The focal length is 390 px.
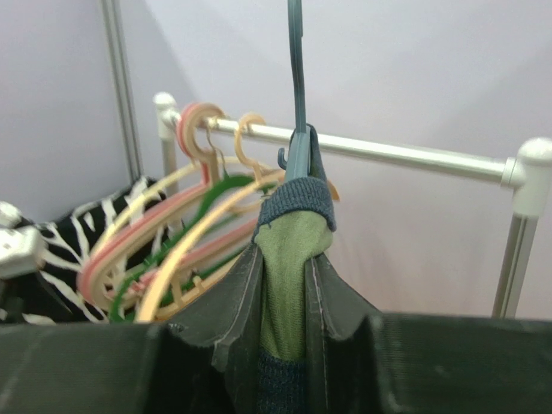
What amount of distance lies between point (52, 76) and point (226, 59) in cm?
40.0

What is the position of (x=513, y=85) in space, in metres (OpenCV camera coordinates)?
(0.382, -0.195, 0.610)

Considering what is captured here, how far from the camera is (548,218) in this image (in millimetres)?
650

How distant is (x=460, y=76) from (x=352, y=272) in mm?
465

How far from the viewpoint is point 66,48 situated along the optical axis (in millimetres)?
893

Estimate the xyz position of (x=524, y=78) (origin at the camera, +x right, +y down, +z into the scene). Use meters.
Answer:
(0.393, -0.204, 0.600)

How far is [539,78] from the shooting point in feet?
1.938

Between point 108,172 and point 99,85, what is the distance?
0.226m

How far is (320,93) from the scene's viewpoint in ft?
2.558

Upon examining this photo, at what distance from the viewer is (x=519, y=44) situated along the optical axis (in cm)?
59.0

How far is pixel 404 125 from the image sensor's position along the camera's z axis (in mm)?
718

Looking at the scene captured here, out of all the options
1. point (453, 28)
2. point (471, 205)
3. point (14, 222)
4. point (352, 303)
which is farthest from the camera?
point (471, 205)

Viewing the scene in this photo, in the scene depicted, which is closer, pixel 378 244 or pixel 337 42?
pixel 337 42

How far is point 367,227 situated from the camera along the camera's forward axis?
0.829m

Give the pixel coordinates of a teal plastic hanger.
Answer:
(296,66)

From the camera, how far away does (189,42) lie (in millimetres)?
890

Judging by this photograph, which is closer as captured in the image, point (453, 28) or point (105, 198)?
point (453, 28)

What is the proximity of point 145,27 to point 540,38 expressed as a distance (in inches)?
32.58
